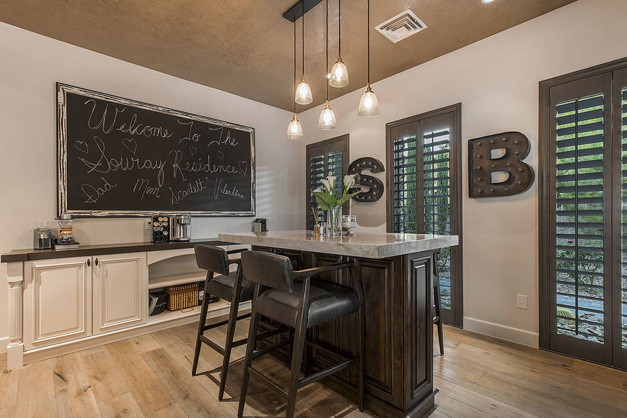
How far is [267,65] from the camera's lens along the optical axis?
3412 mm

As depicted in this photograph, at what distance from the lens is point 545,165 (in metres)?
2.53

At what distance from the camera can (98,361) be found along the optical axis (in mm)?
2438

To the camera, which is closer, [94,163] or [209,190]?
[94,163]

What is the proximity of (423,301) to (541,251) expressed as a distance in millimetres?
1457

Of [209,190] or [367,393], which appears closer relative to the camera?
[367,393]

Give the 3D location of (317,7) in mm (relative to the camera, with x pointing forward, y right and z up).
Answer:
(2430, 31, 1584)

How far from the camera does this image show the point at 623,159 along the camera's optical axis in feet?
7.16

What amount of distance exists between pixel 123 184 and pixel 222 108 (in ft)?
5.16

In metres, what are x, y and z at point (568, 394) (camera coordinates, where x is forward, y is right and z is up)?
(1.93, 1.59, -1.16)

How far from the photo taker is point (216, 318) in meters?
3.45

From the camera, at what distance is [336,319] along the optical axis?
79.4 inches

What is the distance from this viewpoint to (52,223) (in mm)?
2814

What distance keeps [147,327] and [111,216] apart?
1164mm

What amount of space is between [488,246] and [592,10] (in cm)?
198

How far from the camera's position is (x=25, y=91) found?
8.89 feet

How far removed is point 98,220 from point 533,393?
3830 millimetres

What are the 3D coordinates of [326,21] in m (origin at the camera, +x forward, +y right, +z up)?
(2.61, 0.11, 1.58)

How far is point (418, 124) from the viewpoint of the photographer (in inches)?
133

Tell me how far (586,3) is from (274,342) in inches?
140

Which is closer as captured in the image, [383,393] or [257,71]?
[383,393]

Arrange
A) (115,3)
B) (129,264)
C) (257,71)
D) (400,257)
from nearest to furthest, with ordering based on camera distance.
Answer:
1. (400,257)
2. (115,3)
3. (129,264)
4. (257,71)

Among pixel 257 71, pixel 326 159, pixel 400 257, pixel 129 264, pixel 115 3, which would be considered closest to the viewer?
pixel 400 257
